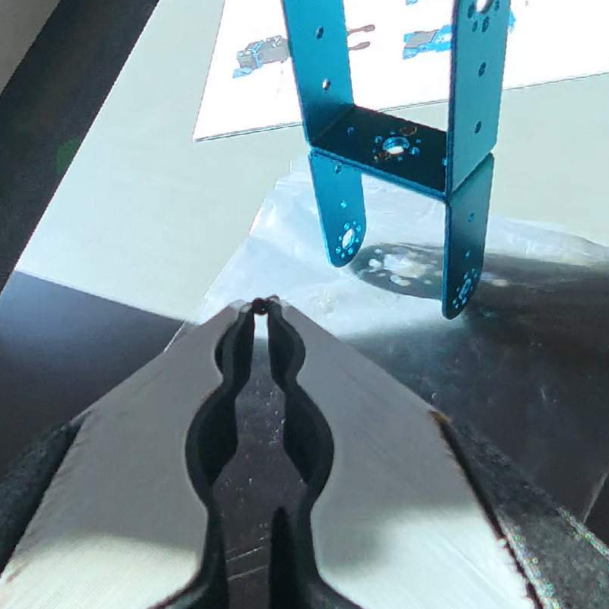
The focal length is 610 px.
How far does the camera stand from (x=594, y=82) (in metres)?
0.285

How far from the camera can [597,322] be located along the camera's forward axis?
0.227 m

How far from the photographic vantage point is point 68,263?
320mm

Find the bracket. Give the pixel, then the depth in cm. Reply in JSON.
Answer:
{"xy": [394, 143], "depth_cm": 19.8}

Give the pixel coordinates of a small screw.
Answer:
(262, 305)

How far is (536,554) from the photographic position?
7.3cm

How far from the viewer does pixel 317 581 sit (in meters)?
0.068

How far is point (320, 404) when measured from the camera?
9.8 centimetres
